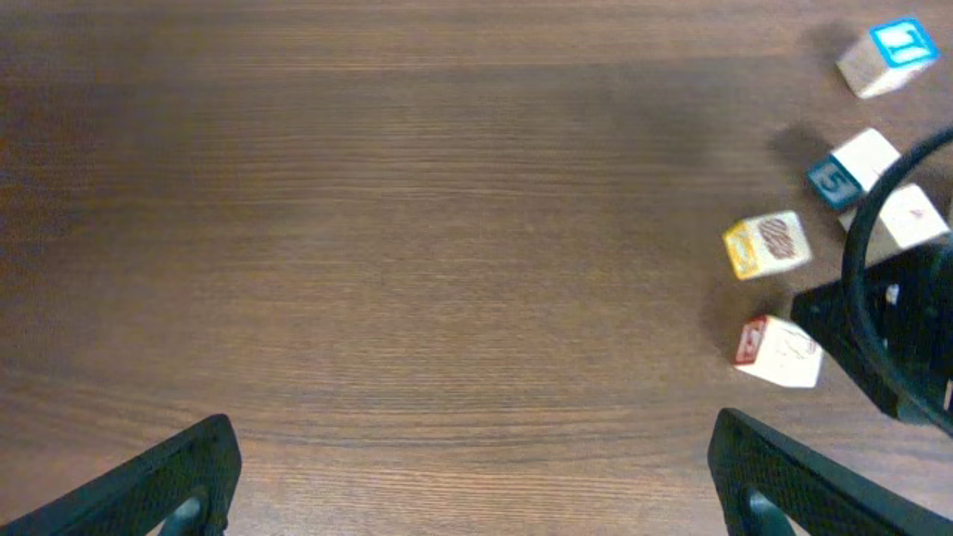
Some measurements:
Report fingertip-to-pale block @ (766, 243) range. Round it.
0.25 m
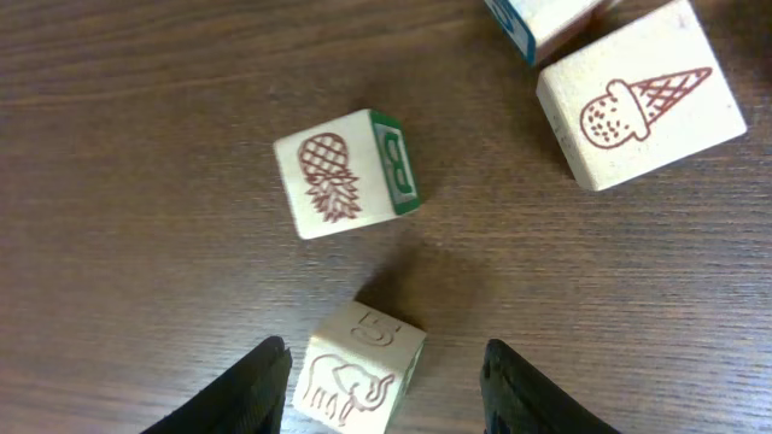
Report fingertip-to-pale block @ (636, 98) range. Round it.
0.08 m
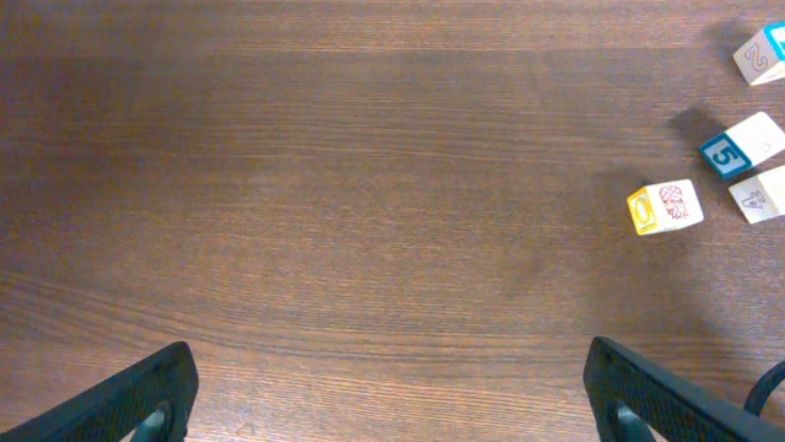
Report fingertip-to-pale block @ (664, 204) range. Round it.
0.26 m
